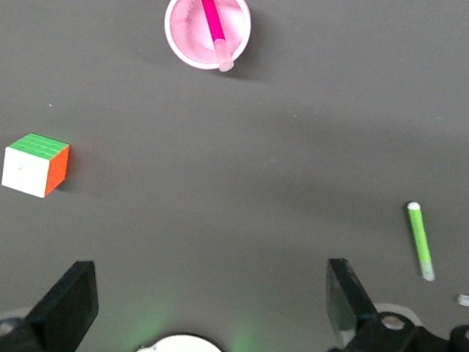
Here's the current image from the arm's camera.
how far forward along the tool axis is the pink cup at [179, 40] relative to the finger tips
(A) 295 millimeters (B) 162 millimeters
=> A
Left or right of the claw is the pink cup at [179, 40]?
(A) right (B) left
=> B
